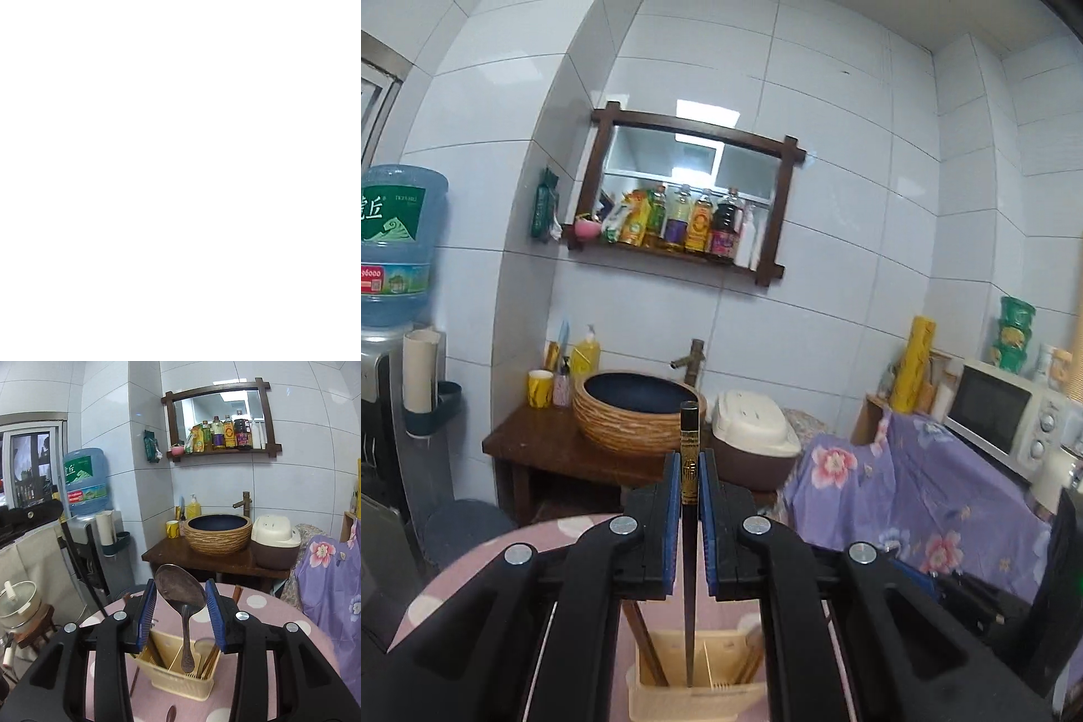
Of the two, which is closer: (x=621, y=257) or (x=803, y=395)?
(x=621, y=257)

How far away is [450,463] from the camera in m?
0.758

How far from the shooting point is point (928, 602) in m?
0.046

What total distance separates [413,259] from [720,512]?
2.789 feet

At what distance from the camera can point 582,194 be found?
1.007m

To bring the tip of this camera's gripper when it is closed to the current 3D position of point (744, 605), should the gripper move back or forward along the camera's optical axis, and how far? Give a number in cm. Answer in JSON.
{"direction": "forward", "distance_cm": 32.5}

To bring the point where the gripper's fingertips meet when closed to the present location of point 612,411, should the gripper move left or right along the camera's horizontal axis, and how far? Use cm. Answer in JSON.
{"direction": "left", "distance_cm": 24.7}

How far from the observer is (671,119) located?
969 millimetres

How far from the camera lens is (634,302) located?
113.9cm

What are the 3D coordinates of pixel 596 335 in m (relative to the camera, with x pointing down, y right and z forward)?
(-0.089, -0.437, 1.142)

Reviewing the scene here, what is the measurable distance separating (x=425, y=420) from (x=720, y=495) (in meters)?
0.787

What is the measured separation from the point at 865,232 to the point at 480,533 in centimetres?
165.6

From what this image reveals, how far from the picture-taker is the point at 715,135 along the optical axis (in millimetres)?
1008

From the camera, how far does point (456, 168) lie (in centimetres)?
58.6

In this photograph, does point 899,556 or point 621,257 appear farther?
point 621,257

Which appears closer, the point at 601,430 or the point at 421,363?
the point at 421,363

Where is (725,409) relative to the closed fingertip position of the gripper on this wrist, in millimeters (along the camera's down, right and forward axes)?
(84, 22, 722)

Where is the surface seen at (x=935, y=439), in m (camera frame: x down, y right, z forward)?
(0.236, 0.681, 0.905)

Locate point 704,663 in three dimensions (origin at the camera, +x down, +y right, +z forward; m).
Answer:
(0.308, -0.009, 0.246)

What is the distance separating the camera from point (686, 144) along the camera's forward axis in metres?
1.045

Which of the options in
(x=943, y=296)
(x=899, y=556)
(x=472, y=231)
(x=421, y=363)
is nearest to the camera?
(x=421, y=363)

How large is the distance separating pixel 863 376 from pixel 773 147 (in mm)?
957

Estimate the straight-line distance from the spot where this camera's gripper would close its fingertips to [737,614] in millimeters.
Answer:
476

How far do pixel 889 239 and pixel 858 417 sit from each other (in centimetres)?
75.4

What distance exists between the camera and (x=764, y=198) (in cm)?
113.1

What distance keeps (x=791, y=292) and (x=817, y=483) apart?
682 millimetres

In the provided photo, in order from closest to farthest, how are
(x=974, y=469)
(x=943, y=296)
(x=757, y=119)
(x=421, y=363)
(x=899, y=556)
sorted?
1. (x=421, y=363)
2. (x=974, y=469)
3. (x=899, y=556)
4. (x=757, y=119)
5. (x=943, y=296)
